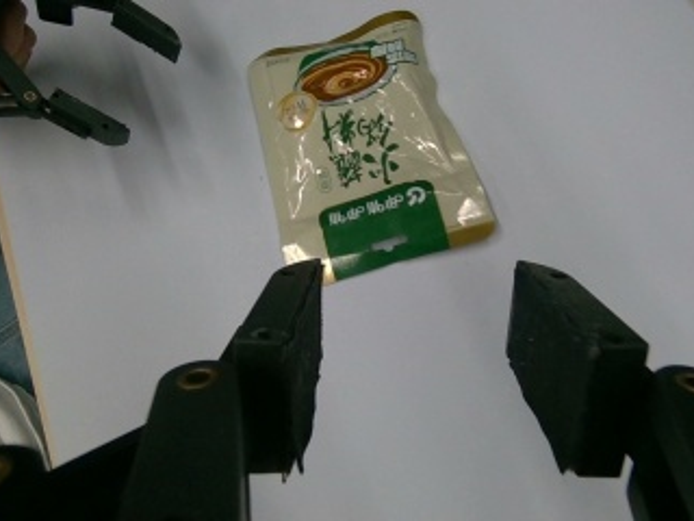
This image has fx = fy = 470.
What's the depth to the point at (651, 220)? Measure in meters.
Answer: 0.279
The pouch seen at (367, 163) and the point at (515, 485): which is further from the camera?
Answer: pouch seen at (367, 163)
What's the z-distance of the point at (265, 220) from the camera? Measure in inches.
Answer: 12.2
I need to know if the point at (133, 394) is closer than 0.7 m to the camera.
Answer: yes
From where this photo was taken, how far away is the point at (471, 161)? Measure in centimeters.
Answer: 30.3
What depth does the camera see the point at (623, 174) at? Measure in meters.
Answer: 0.290
